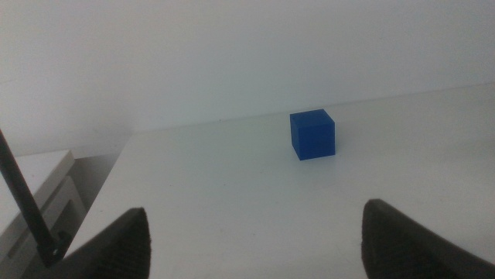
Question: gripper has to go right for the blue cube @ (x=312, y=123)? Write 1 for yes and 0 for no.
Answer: 1

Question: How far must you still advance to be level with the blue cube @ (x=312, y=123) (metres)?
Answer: 0.346

